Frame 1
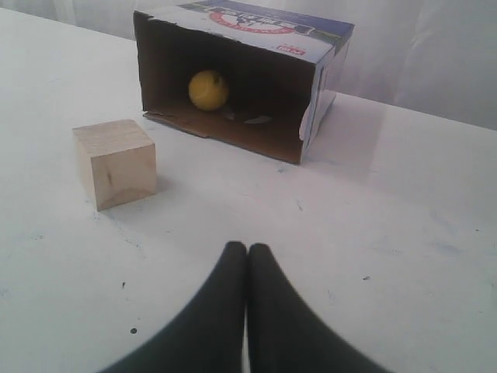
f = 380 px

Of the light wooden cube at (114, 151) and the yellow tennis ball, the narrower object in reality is the yellow tennis ball.
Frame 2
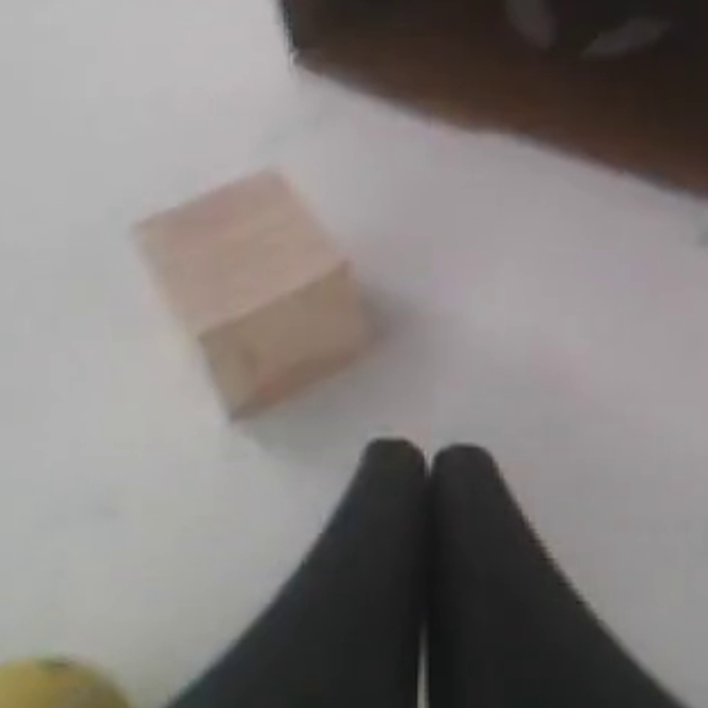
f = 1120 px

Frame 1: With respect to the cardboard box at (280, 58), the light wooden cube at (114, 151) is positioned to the left in the frame.
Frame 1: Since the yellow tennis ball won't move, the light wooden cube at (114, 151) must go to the right in the image to meet it.
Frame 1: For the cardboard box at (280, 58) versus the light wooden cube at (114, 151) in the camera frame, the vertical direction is up.
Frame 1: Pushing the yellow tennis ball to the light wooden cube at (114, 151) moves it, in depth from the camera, closer
